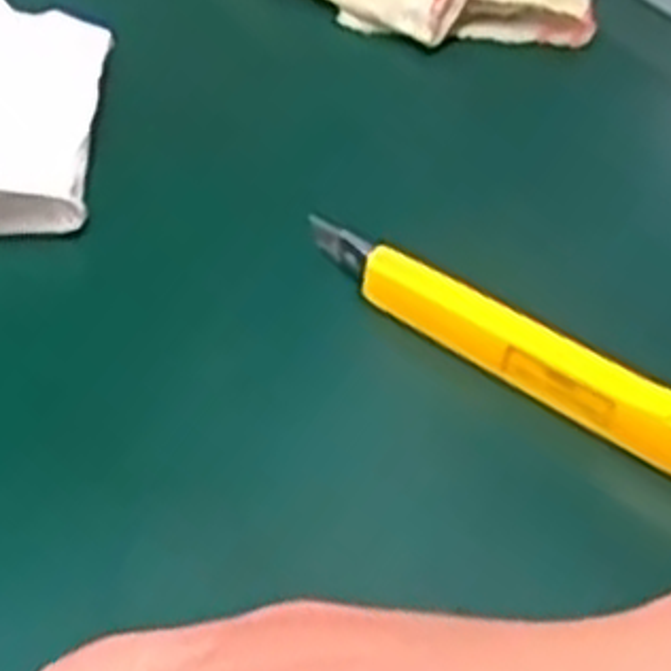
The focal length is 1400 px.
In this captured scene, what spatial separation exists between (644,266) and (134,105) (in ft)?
0.572

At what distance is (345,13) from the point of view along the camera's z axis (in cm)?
48.2

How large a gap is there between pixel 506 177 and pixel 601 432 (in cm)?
14.6

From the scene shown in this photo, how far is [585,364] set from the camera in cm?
35.8

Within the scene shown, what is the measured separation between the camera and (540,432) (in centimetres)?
36.7

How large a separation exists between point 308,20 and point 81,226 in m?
0.143

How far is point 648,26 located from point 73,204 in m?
0.226

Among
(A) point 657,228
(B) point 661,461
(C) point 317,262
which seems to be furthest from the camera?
(A) point 657,228

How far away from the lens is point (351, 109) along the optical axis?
48.8 centimetres

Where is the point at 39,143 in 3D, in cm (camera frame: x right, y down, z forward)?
(-8.5, -5.5, 39.7)

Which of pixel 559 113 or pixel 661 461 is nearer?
pixel 661 461

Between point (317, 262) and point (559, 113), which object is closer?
point (317, 262)

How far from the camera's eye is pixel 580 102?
47.1 centimetres

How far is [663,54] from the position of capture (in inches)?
19.43

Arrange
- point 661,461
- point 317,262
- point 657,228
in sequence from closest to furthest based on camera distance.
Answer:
point 661,461
point 317,262
point 657,228

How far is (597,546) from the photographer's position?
36.6 centimetres

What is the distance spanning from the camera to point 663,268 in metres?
0.460

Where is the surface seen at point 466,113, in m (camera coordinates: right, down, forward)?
(0.045, -0.076, 0.478)

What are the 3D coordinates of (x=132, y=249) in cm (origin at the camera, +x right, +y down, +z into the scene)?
(-5.7, -2.4, 38.9)

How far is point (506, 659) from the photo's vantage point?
0.240 m

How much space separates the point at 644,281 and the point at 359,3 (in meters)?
0.135
